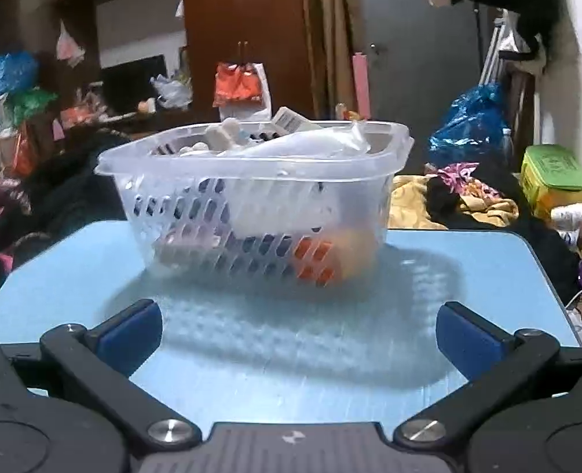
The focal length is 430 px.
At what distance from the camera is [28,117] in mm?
2658

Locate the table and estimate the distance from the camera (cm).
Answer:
[247, 359], 30.7 cm

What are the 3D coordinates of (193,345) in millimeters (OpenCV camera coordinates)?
(-76, 86, 326)

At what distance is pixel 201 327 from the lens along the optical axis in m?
0.346

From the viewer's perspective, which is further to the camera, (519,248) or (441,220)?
(441,220)

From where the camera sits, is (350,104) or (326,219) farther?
(350,104)

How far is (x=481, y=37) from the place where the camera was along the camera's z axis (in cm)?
244.1

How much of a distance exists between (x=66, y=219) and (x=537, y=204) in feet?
4.470

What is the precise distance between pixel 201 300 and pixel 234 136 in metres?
0.179

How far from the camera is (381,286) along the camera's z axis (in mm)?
384

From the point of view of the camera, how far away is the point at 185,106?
2.743 meters

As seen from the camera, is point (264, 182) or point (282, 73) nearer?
point (264, 182)

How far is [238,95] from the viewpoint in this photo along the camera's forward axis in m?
2.498

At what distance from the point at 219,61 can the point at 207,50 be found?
0.379 feet

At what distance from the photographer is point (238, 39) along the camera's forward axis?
245.2 cm

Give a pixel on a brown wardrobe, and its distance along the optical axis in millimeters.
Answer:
(211, 6), 2401 millimeters

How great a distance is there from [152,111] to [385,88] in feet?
5.251

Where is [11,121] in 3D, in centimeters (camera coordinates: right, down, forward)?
(-207.8, -80.4, 262.6)

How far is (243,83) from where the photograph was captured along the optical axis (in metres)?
2.477
